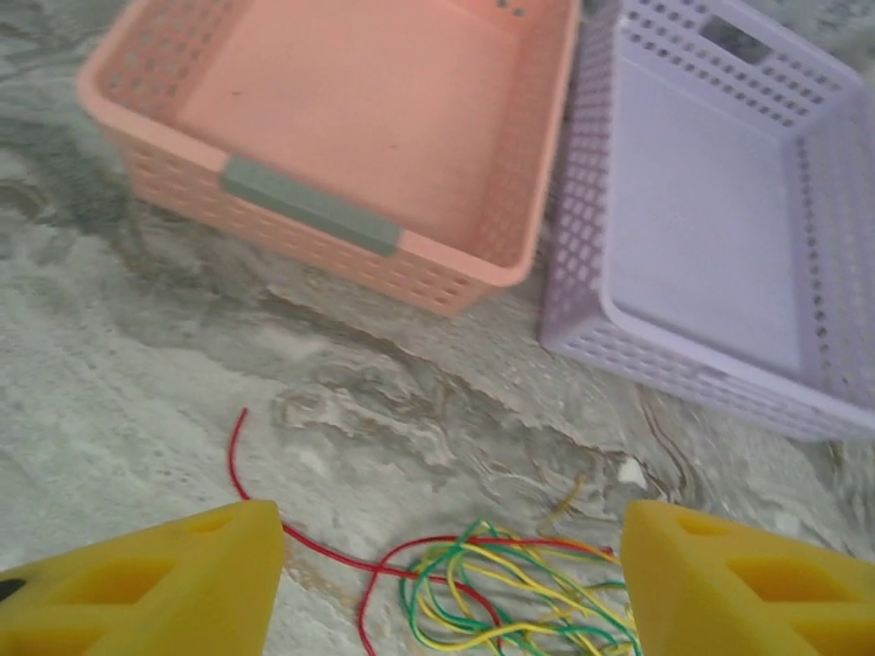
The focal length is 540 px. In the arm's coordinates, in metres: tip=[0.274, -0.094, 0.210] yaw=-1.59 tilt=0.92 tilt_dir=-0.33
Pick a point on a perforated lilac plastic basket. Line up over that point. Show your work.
Perforated lilac plastic basket: at (712, 274)
Going straight down, the gripper lands at: (303, 550)
Error right in the picture ≈ 0.301 m
Error up in the picture ≈ 0.208 m
Picture right, in the arm's axes = (cos(yaw), sin(yaw)) = (cos(-1.59), sin(-1.59)) = (-0.019, -1.000)
Picture up, in the arm's axes = (-sin(yaw), cos(yaw)) = (1.000, -0.019)
Move = error right * picture right + error up * picture up = 0.301 * (-0.019, -1.000) + 0.208 * (1.000, -0.019) = (0.202, -0.305) m
Target = tip + move = (0.274, -0.094) + (0.202, -0.305) = (0.476, -0.399) m
Distance to move = sqrt(0.202^2 + (-0.305)^2) = 0.366 m
Lined up before moving (within 0.02 m)? 0.366 >= 0.02, so no
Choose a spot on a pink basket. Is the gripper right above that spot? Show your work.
Pink basket: at (369, 140)
Going straight down, the gripper lands at: (303, 550)
Error right in the picture ≈ 0.016 m
Error up in the picture ≈ 0.250 m
Picture right, in the arm's axes = (cos(yaw), sin(yaw)) = (cos(-1.59), sin(-1.59)) = (-0.019, -1.000)
Picture up, in the arm's axes = (-sin(yaw), cos(yaw)) = (1.000, -0.019)
Move = error right * picture right + error up * picture up = 0.016 * (-0.019, -1.000) + 0.250 * (1.000, -0.019) = (0.250, -0.021) m
Target = tip + move = (0.274, -0.094) + (0.250, -0.021) = (0.524, -0.115) m
Distance to move = sqrt(0.250^2 + (-0.021)^2) = 0.251 m
Lined up (within 0.02 m)? 0.251 >= 0.02, so no
